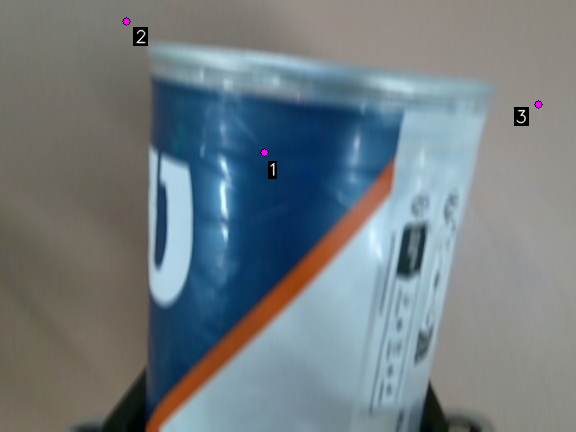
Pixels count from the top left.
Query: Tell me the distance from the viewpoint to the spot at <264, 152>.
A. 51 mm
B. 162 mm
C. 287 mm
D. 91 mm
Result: D
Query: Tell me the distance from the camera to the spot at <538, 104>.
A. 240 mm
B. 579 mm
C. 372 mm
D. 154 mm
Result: A
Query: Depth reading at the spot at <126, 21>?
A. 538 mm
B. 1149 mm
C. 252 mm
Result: C
